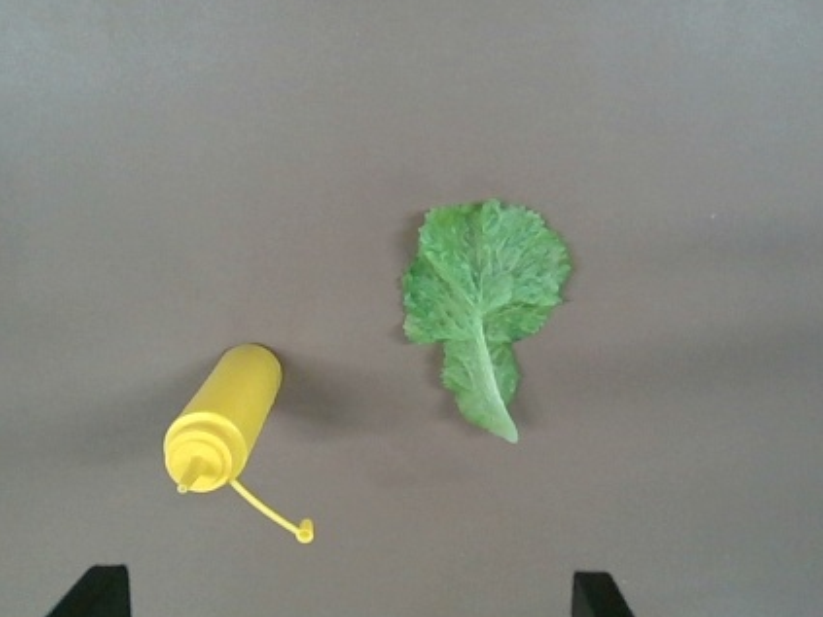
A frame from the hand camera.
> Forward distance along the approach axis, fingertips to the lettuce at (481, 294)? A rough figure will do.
14 in
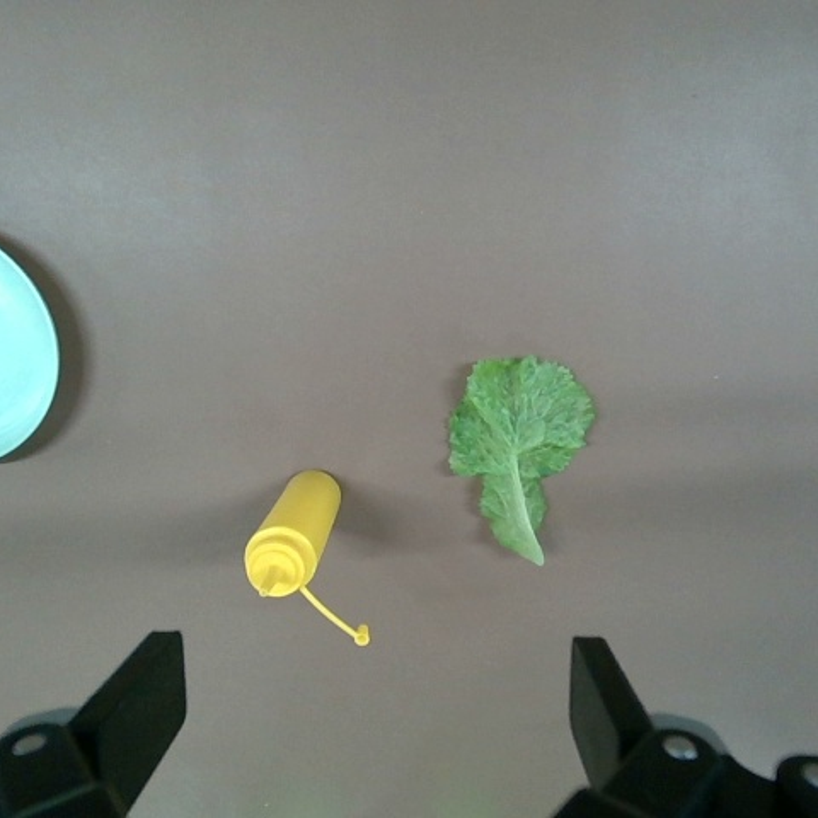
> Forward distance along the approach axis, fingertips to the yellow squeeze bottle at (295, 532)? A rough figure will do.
10 in
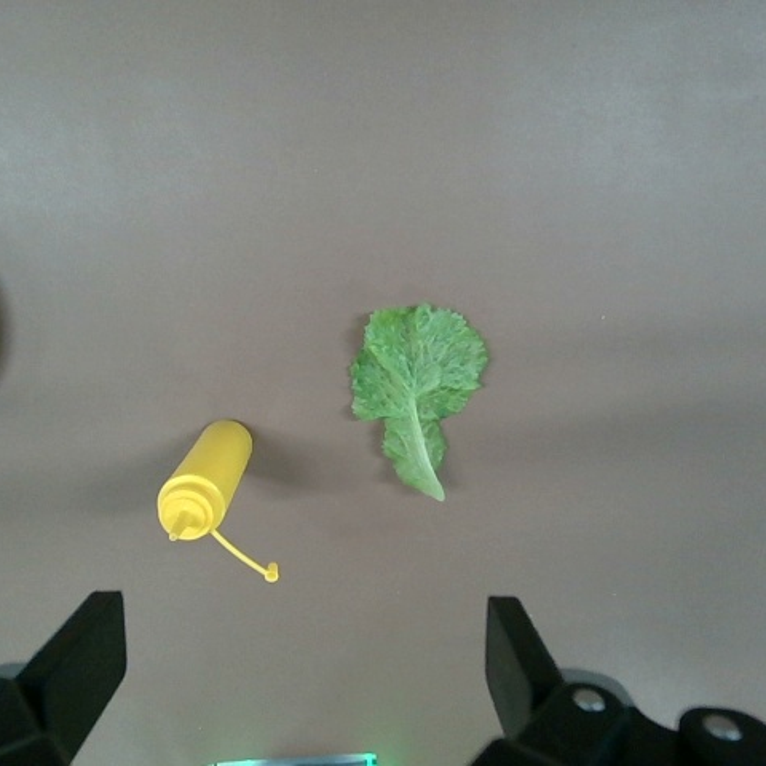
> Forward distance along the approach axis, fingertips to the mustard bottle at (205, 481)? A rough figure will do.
10 in
